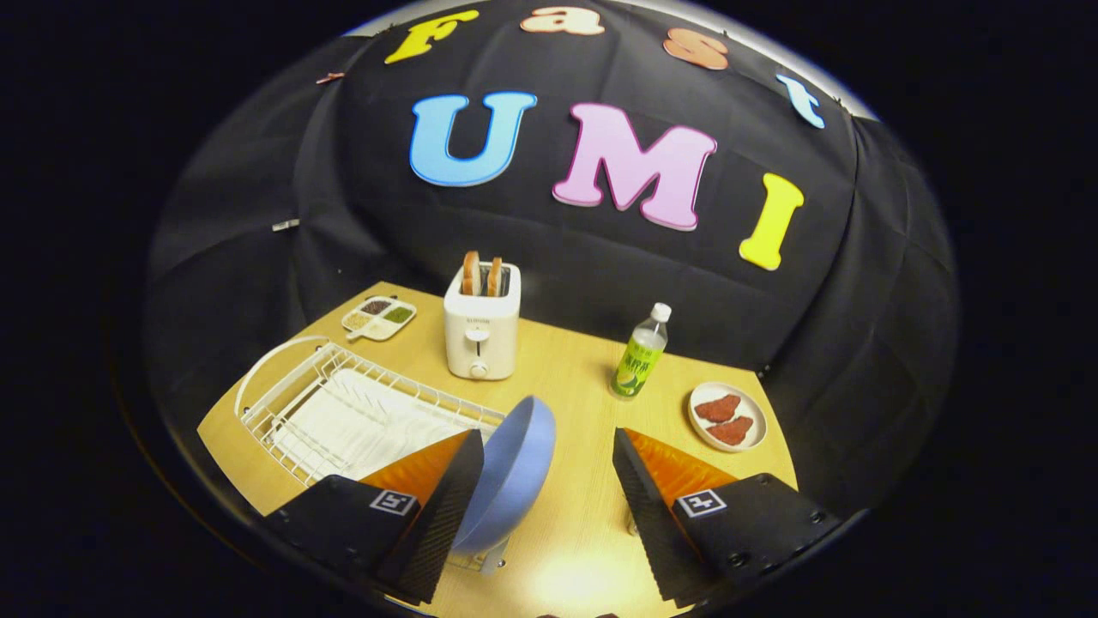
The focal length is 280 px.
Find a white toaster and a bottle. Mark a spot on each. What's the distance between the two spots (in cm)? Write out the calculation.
White toaster: pixel (482, 316), depth ~ 40.7 cm
Bottle: pixel (646, 346), depth ~ 42.9 cm
Offset in the image plane ~ 25.8 cm
Depth offset = 42.9 - 40.7 = 2.2 cm
Total distance = sqrt(offset in the image plane**2 + depth offset**2) = sqrt(25.8**2 + 2.2**2) = 25.9 cm
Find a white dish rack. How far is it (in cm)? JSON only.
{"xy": [345, 417], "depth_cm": 32.6}
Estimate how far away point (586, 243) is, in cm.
62.9
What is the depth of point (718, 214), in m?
0.55
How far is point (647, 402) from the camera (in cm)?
50.1
